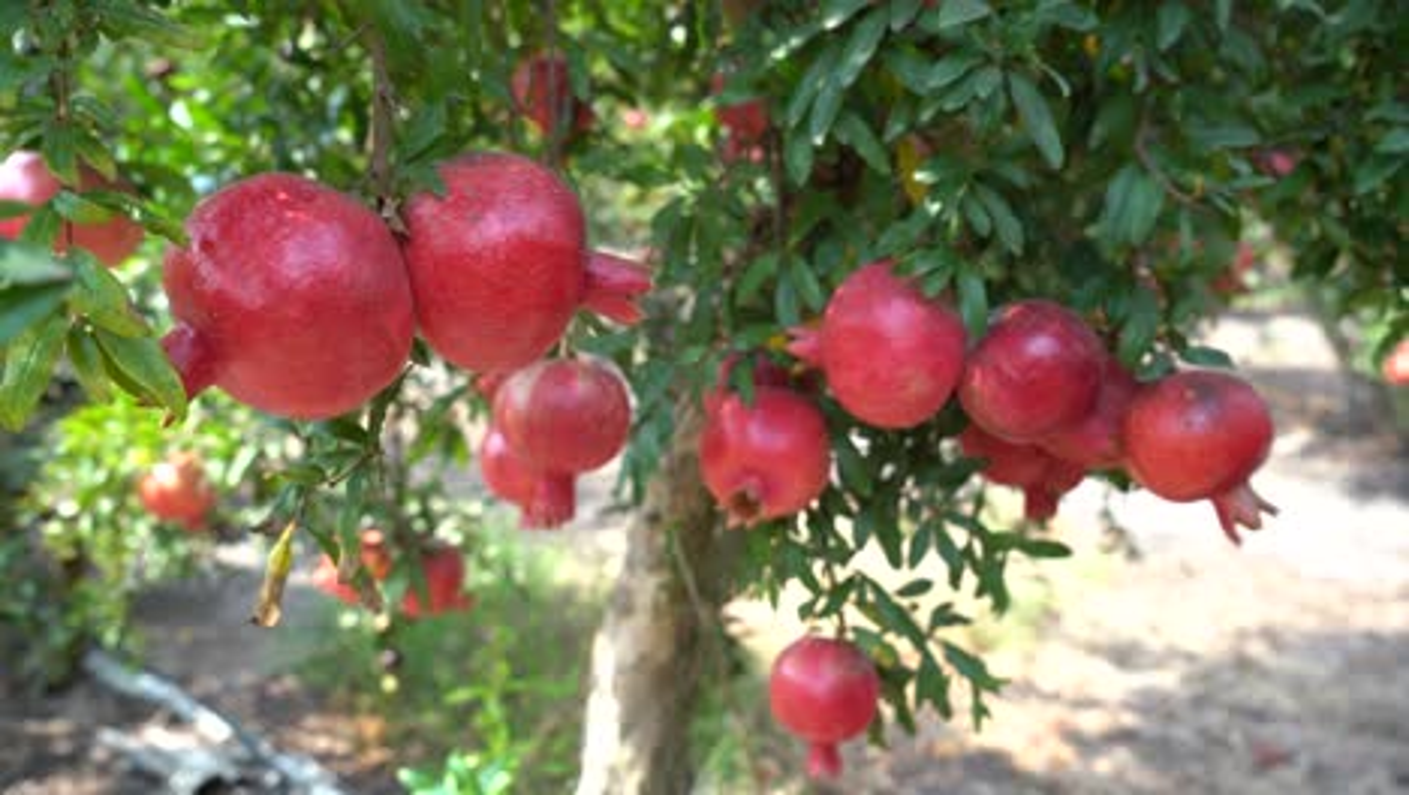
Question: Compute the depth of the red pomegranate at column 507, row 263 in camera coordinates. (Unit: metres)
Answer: 0.788 metres

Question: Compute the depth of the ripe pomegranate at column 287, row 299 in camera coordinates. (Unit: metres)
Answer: 0.746 metres

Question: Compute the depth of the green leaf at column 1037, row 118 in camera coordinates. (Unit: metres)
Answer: 1.029 metres

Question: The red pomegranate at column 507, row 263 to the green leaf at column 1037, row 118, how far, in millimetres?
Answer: 368 millimetres

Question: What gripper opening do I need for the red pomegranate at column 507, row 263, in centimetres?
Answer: 8.9 centimetres

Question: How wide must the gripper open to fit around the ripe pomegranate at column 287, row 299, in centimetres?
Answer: 9.9 centimetres

